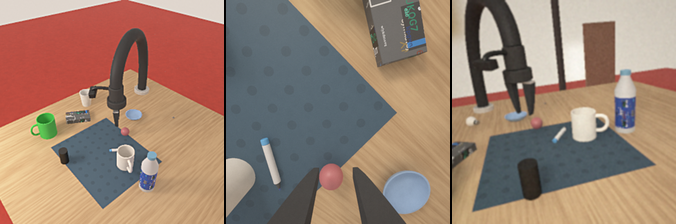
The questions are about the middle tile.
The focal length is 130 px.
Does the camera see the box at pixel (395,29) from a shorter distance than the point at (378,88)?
yes
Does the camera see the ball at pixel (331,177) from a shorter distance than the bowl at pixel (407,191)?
yes
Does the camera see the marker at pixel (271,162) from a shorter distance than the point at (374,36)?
no
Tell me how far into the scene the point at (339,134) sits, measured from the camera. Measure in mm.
226
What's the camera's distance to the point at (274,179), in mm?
222
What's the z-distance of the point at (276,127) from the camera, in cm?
21.9
